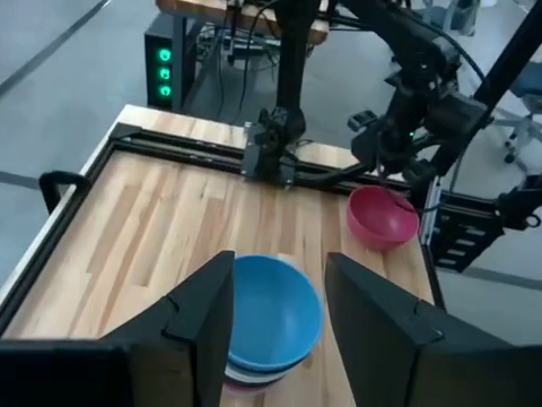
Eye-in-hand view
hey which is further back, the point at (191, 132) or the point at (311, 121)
point at (311, 121)
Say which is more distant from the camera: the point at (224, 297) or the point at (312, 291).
point at (312, 291)
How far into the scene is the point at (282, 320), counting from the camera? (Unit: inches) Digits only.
18.4
